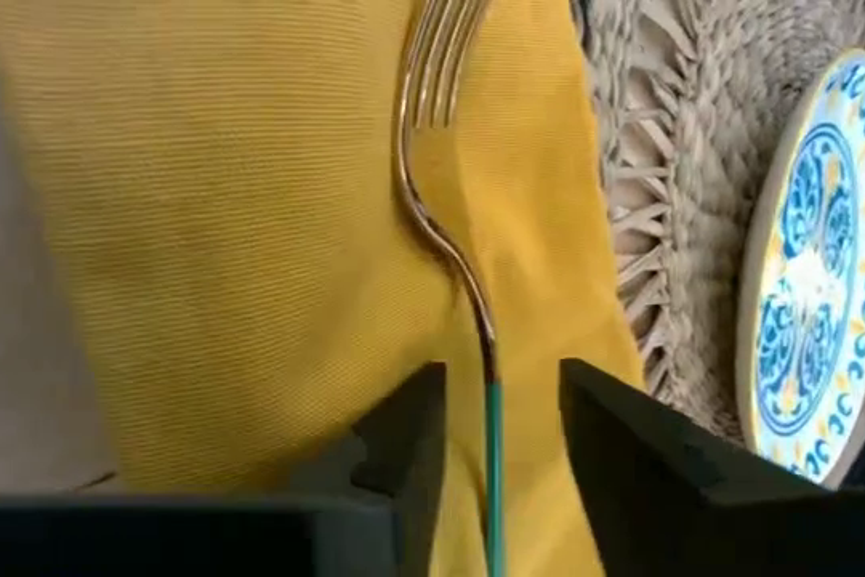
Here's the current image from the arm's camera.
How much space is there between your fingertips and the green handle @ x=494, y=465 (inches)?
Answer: 0.8 inches.
